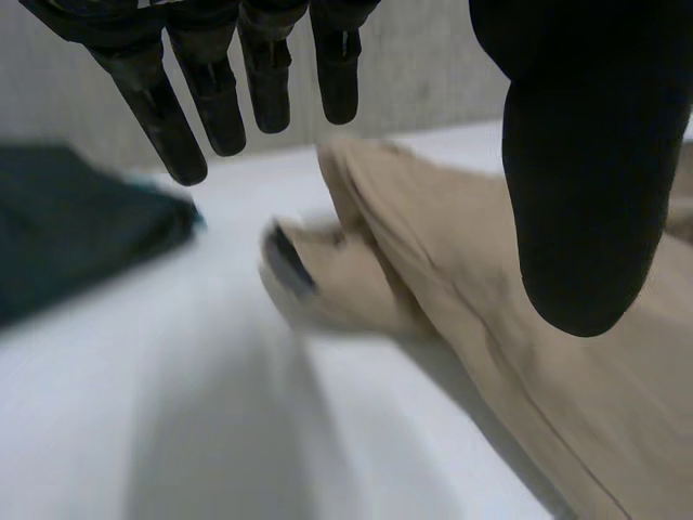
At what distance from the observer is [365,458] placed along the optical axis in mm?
193

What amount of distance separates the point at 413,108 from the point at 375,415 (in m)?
0.664

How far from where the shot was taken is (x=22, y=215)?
0.330m

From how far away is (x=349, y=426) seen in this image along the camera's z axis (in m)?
0.208

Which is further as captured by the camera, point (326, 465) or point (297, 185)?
point (297, 185)

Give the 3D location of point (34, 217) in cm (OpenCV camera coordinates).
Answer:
(-24.7, -3.7, 33.2)

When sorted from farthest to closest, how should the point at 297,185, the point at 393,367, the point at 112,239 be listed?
1. the point at 297,185
2. the point at 112,239
3. the point at 393,367

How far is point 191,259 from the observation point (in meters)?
0.367

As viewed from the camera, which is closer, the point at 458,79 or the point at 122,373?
the point at 122,373

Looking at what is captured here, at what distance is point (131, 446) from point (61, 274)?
0.162 metres

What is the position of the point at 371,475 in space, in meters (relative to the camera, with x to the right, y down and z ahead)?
(0.011, 0.093, 0.186)

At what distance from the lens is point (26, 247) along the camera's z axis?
30.7 centimetres

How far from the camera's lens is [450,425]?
0.676ft

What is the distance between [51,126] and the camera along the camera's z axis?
1.991ft

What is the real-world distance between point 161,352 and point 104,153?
0.513 meters

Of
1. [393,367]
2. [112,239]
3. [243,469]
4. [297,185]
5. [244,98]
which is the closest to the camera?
[243,469]

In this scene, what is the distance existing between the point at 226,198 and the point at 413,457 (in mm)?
393

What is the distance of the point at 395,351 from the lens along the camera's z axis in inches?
9.83

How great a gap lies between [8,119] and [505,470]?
2.418 feet

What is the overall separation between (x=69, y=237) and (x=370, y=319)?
0.240m

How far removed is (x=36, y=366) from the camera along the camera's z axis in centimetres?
25.5

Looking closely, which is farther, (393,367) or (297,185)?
(297,185)

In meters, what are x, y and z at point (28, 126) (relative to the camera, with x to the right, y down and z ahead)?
(-0.454, -0.196, 0.599)
